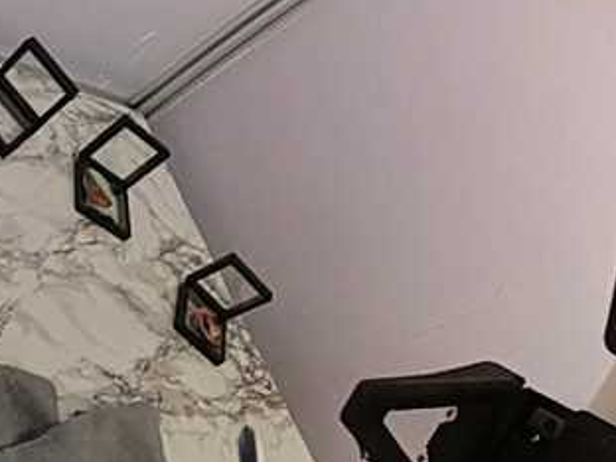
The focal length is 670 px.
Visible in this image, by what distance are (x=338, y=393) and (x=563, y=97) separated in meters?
0.440

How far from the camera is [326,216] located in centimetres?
81.4

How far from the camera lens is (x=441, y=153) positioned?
770 millimetres

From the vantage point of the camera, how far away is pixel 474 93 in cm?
76.0

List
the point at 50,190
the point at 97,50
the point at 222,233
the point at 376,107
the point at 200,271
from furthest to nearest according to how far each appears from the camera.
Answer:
the point at 222,233, the point at 376,107, the point at 97,50, the point at 200,271, the point at 50,190

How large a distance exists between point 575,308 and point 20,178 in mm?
590

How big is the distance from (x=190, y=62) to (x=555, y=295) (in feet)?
1.802

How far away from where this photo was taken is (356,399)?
0.713ft

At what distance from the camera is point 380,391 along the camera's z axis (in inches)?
8.57

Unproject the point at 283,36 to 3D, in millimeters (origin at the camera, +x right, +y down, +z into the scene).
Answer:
(-30, -256, 852)

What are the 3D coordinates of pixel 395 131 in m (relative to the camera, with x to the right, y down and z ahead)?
(0.106, -0.119, 0.791)

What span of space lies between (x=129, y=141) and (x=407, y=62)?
1.154ft

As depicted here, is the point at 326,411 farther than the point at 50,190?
Yes

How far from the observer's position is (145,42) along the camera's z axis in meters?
0.785

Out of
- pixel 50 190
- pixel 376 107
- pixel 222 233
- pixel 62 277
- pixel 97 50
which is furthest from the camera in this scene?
pixel 222 233

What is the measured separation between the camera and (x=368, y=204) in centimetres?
79.7

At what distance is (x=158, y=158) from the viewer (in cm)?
67.8

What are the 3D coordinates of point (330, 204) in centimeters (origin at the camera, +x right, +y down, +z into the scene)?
(2.8, -3.2, 81.4)

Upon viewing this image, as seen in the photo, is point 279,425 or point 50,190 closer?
point 50,190

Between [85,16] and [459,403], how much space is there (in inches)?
24.25

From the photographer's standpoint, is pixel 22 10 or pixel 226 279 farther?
pixel 226 279

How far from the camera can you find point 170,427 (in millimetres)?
551

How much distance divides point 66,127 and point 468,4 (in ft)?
1.618
